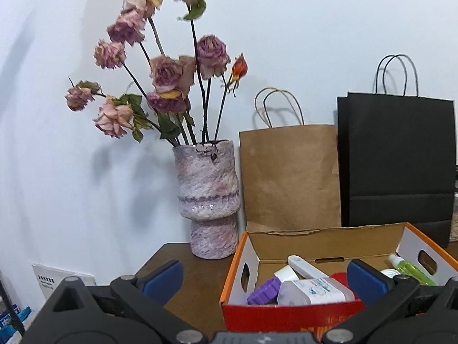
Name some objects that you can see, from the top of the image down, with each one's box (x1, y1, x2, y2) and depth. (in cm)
1. dried pink rose: [107, 10, 145, 46], 29.4 cm
2. dried pink rose: [197, 35, 230, 80], 35.7 cm
3. dried pink rose: [94, 40, 126, 69], 37.7 cm
4. black paper bag: [338, 54, 456, 247], 46.0 cm
5. dried pink rose: [150, 55, 196, 98], 34.4 cm
6. dried pink rose: [65, 86, 94, 111], 40.8 cm
7. brown paper bag: [240, 88, 341, 231], 52.9 cm
8. dried pink rose: [146, 92, 187, 113], 39.1 cm
9. dried pink rose: [94, 96, 134, 138], 36.6 cm
10. stone flower vase: [173, 140, 241, 259], 48.6 cm
11. green bottle: [389, 254, 437, 286], 38.9 cm
12. purple plastic object: [247, 277, 282, 305], 34.8 cm

